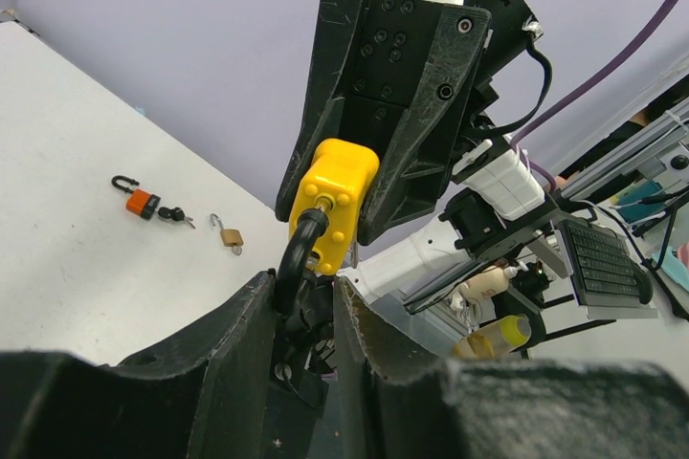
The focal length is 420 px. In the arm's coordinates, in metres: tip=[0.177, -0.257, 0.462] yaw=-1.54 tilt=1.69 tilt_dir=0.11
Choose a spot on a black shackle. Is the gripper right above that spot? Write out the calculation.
Black shackle: at (295, 256)
Spot straight below the gripper: below the image
Offset right in the image ≈ -0.012 m
Offset up in the image ≈ -0.006 m (measured parallel to the ground, though from here the point appears above the landing spot)
Image right, in the arm's axes = (cos(yaw), sin(yaw)) = (cos(-1.54), sin(-1.54)) = (0.031, -1.000)
Image up, in the arm's axes = (-sin(yaw), cos(yaw)) = (1.000, 0.031)
Move = offset right * image right + offset up * image up = -0.012 * (0.031, -1.000) + (-0.006) * (1.000, 0.031) = (-0.006, 0.012) m
Goal = tip + move = (0.177, -0.257) + (-0.006, 0.012) = (0.171, -0.245) m
Distance to move = sqrt((-0.006)^2 + 0.012^2) = 0.013 m
Lined up (within 0.02 m)? 0.013 < 0.02, so yes
